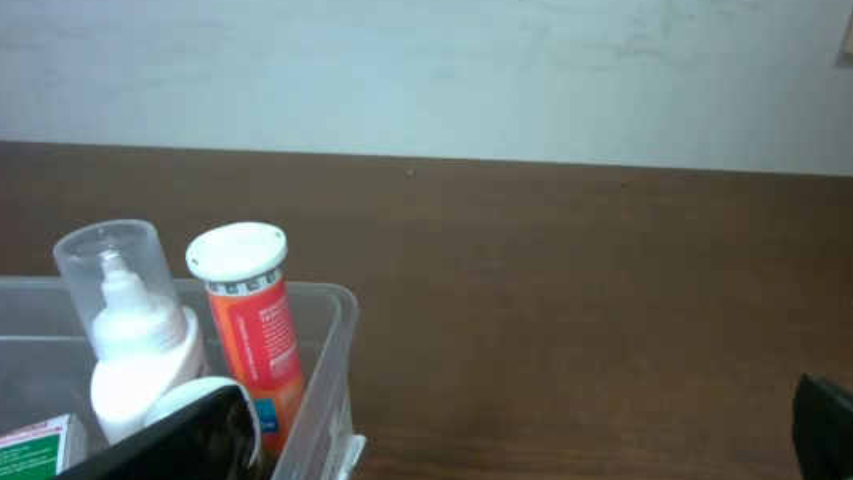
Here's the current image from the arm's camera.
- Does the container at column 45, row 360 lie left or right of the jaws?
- It's left for the container at column 45, row 360.
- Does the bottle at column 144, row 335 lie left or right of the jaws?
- It's left for the bottle at column 144, row 335.
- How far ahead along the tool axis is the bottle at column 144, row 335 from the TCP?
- About 0.082 metres.
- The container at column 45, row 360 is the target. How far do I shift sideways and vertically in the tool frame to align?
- Move the gripper 0.233 metres left and 0.101 metres down.
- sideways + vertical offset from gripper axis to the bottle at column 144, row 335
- The alignment correction needed for the bottle at column 144, row 335 in the gripper's own frame is 0.131 metres left and 0.044 metres down.
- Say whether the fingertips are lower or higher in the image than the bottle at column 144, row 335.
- The fingertips are lower in the image.
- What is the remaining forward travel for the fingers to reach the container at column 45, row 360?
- Something like 0.136 metres.
